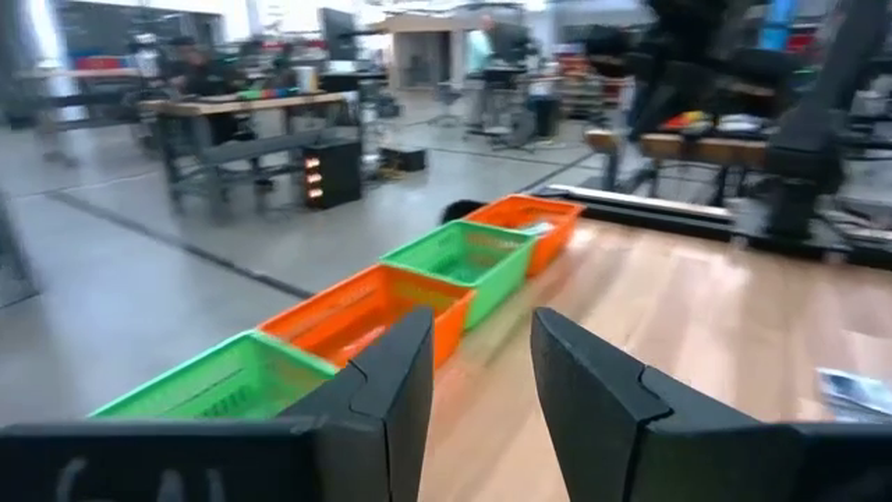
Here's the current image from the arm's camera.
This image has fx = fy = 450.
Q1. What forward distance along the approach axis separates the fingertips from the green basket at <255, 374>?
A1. Approximately 186 mm

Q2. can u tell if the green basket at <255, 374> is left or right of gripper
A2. Left

